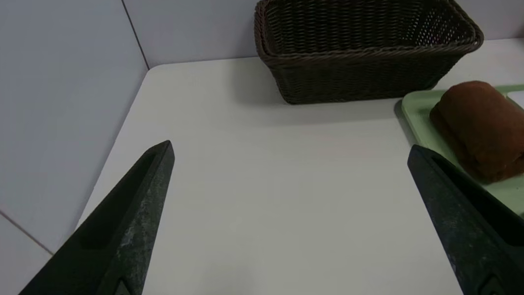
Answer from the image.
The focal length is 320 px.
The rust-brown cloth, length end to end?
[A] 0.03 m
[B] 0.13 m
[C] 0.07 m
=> [B]
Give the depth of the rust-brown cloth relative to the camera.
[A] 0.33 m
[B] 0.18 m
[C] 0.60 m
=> [A]
